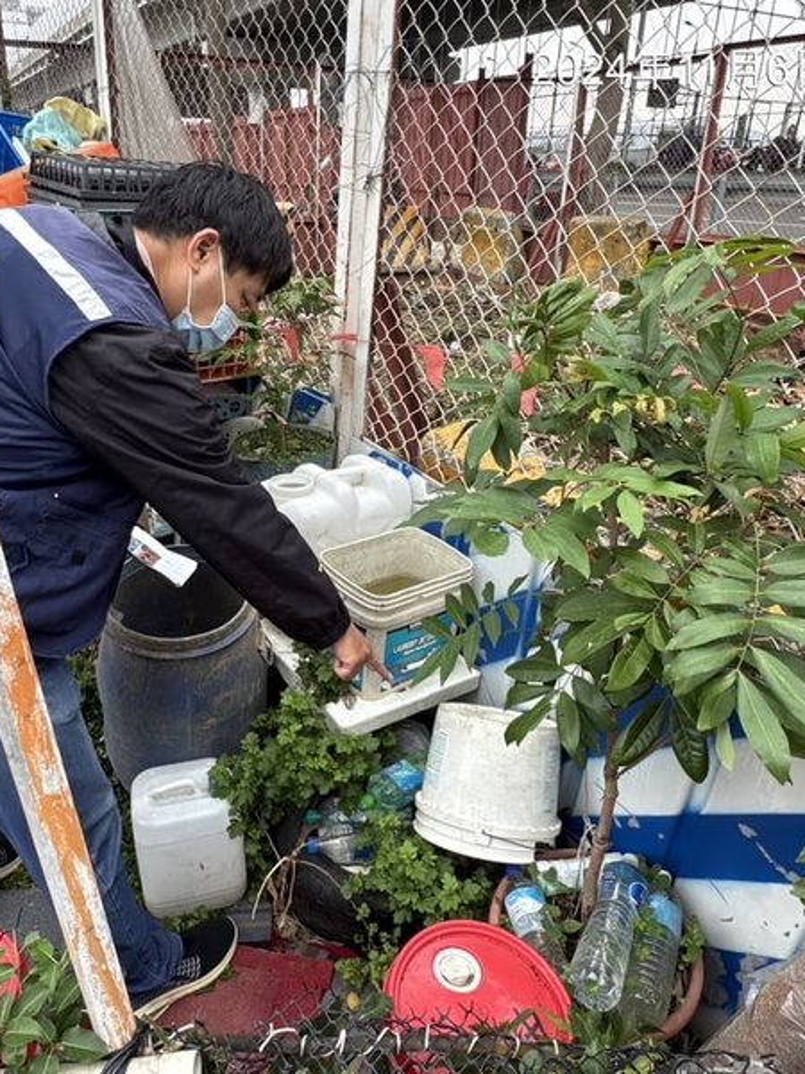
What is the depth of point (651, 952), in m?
1.811
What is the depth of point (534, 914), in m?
1.958
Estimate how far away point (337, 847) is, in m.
2.289
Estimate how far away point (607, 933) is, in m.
1.821
